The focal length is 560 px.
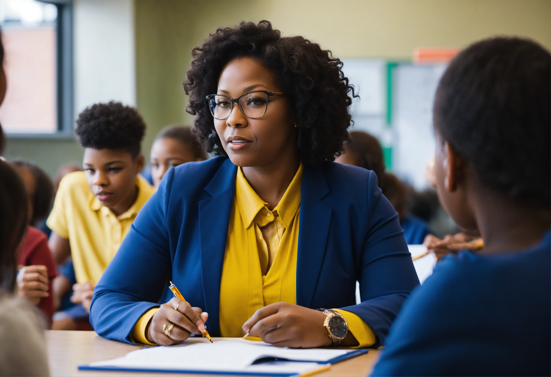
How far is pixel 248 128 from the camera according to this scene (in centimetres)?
165

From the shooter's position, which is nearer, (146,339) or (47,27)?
(146,339)

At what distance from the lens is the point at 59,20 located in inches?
227

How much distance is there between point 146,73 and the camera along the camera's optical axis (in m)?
5.86

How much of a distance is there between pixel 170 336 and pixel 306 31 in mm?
5623

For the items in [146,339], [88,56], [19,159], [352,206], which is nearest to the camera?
[146,339]

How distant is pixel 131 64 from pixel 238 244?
14.5 ft

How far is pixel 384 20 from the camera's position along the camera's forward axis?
641 centimetres

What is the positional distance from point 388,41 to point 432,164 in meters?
3.67

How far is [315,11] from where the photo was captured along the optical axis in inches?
255

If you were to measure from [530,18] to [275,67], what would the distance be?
5660 mm

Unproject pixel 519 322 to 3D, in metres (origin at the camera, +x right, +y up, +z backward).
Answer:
(0.31, -0.17, -0.72)

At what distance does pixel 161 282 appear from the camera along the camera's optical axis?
5.49 ft

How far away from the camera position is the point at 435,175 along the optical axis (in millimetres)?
1008

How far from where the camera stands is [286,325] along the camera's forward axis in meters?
1.31

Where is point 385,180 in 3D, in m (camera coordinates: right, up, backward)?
(0.57, 0.04, -2.91)

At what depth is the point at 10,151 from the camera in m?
5.66

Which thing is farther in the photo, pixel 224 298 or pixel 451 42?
pixel 451 42

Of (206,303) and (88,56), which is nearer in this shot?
(206,303)

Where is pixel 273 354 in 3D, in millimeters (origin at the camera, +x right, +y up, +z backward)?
(-4, -359, -1218)

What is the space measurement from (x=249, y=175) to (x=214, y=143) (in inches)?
9.7

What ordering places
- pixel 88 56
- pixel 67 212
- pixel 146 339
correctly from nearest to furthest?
pixel 146 339 → pixel 67 212 → pixel 88 56

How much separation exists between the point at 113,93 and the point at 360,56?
2759 mm
